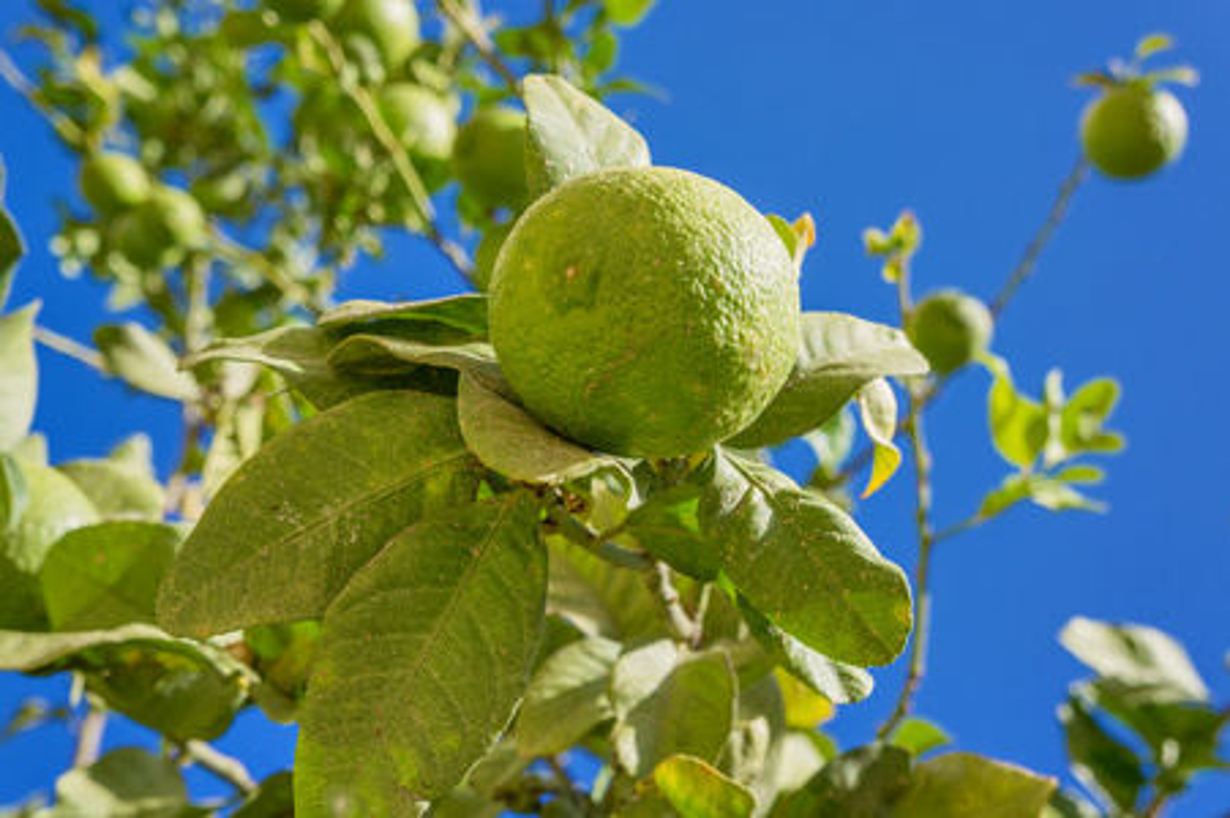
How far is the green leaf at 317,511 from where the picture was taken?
321 mm
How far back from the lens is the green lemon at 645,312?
303 mm
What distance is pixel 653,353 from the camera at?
305 mm
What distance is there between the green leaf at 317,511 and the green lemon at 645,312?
78 mm
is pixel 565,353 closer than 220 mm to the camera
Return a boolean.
false
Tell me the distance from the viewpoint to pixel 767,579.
318 mm
